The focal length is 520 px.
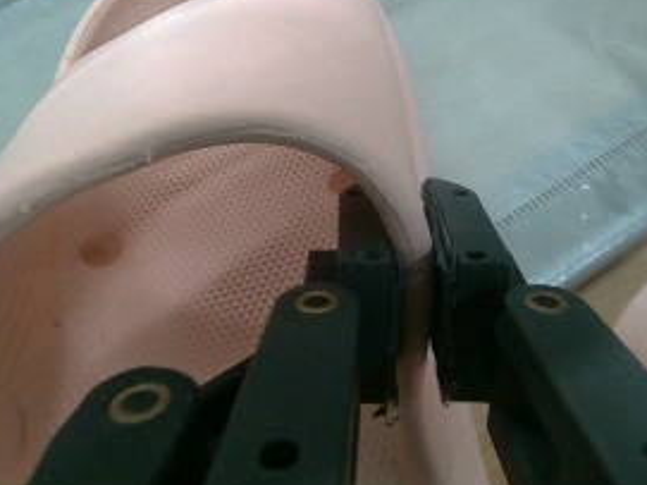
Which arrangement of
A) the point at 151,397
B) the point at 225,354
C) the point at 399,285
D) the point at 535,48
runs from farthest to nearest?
the point at 535,48 → the point at 225,354 → the point at 399,285 → the point at 151,397

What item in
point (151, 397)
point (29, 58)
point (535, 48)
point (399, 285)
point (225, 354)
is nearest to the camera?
point (151, 397)

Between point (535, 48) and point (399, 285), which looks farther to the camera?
point (535, 48)

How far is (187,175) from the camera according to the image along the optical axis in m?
0.15

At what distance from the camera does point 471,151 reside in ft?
0.57

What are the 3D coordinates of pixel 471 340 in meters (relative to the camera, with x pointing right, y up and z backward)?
(0.024, -0.016, -0.083)

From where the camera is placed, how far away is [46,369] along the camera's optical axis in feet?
0.42

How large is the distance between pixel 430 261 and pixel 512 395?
0.03 meters

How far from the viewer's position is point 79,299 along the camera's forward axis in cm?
14.0

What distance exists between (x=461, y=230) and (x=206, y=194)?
87 mm

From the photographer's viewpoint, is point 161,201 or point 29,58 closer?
point 161,201

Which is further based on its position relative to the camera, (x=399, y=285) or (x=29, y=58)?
(x=29, y=58)

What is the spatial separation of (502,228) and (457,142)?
0.04 metres

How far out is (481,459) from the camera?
0.420 ft

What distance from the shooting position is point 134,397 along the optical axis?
2.55 inches

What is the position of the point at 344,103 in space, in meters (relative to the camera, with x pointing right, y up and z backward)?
(0.004, 0.025, -0.093)

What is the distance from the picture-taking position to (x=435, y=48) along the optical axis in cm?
19.5

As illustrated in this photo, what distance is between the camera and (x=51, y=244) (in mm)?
128

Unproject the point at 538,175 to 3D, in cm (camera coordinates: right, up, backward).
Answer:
(7.1, 2.2, -16.5)

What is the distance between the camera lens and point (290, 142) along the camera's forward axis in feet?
0.28

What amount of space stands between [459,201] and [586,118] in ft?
0.33

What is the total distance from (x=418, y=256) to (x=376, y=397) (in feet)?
0.08
